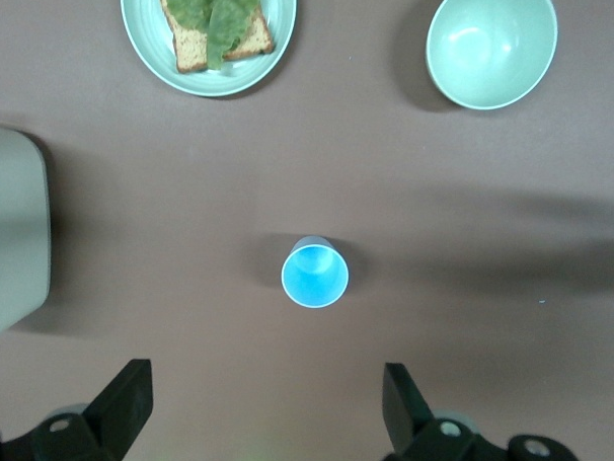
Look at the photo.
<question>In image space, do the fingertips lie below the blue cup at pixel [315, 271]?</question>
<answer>Yes.</answer>
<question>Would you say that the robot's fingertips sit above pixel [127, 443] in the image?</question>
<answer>Yes.</answer>
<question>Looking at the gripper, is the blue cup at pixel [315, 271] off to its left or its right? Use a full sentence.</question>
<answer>To bring the tool in line with the blue cup at pixel [315, 271], nudge it right.</answer>
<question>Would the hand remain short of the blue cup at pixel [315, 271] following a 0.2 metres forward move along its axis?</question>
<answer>Yes.</answer>
